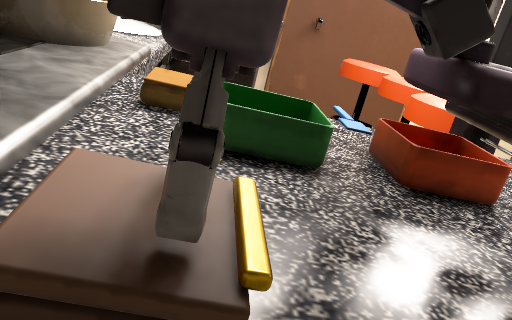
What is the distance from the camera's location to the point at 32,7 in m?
0.52

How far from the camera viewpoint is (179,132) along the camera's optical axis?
0.474 ft

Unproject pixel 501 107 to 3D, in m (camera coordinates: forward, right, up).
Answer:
(0.912, 0.497, 0.106)

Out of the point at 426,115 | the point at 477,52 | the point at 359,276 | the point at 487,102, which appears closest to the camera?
the point at 359,276

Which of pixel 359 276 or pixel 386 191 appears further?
pixel 386 191

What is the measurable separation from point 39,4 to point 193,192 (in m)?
0.47

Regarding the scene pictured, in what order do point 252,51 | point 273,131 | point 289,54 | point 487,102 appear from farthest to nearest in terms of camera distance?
point 289,54, point 487,102, point 273,131, point 252,51

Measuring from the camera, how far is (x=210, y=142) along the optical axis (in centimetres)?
14.6

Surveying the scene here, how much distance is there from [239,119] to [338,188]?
97mm

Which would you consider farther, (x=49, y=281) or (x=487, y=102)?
(x=487, y=102)

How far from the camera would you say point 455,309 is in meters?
0.23

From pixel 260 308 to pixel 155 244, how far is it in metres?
0.06

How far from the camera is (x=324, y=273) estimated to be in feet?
0.76

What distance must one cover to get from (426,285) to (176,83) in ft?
1.00

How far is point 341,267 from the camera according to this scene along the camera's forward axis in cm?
24.1

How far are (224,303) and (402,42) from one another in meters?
4.33

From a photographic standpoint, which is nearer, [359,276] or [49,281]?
[49,281]

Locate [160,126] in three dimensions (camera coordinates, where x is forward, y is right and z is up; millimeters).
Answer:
(396, -84, 29)

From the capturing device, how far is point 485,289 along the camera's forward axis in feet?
0.84

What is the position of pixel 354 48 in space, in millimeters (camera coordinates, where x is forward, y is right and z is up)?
(4096, 896, 1014)

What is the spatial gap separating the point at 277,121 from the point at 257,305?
0.20m

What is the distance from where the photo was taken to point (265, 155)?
1.243ft

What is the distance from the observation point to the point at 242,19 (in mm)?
154
